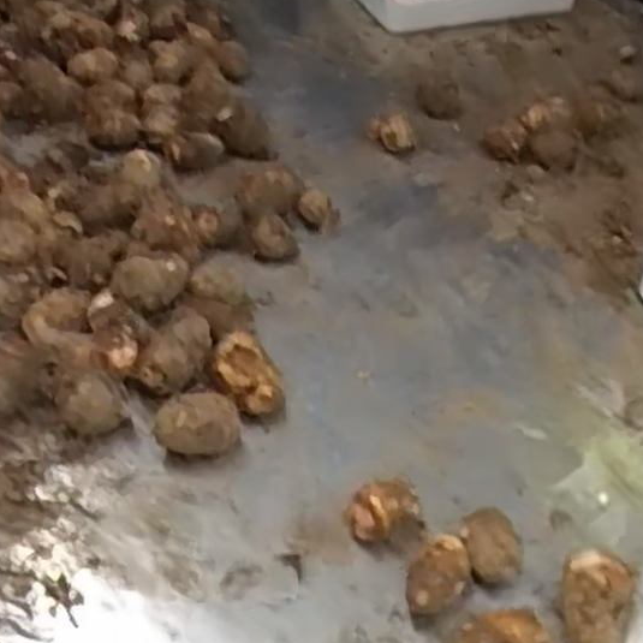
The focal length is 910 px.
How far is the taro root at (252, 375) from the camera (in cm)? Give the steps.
Edges: (221, 339), (275, 417)
Real size ≈ 7.1 cm
Size in pixels = sqrt((275 - 221)^2 + (417 - 339)^2) = 95 px
Distance = focal length * real size / size in pixels = 910 * 7.1 / 95 = 68.0 cm
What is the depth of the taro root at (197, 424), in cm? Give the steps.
Edges: (153, 427), (242, 427)
Real size ≈ 6.2 cm
Size in pixels = 242 - 153 = 89 px
Distance = focal length * real size / size in pixels = 910 * 6.2 / 89 = 63.4 cm
